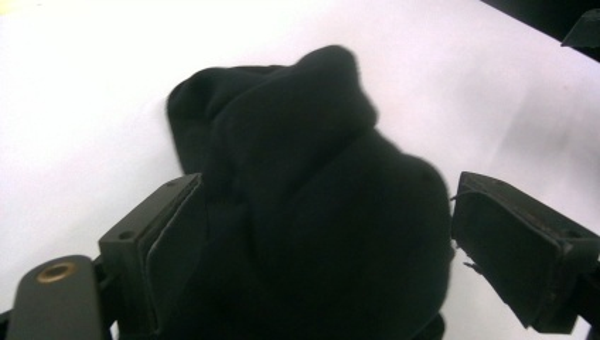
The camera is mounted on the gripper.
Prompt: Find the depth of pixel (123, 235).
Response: around 6.5cm

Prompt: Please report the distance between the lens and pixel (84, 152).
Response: around 19.9cm

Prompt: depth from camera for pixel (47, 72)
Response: around 22.6cm

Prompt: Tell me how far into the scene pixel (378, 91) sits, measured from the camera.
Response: around 27.9cm

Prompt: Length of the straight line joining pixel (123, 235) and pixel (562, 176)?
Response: around 33.0cm

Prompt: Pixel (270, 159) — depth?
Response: around 16.5cm

